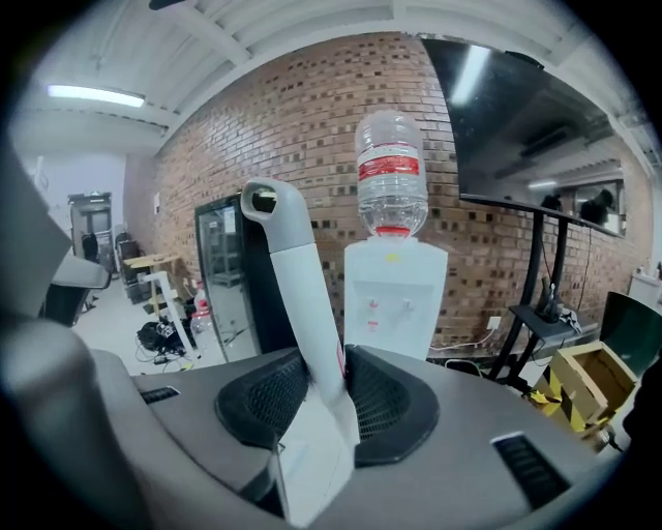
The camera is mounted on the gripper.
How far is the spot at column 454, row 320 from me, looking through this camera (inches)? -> Looks like 31.1 inches.
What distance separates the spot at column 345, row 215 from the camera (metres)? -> Roughly 0.860 metres from the viewpoint.
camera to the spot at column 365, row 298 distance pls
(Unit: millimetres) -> 489 millimetres from the camera.
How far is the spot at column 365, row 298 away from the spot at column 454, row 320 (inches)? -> 29.7 inches
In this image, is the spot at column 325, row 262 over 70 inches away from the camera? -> no
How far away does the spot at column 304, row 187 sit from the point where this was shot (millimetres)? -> Somewhere near 894 millimetres.
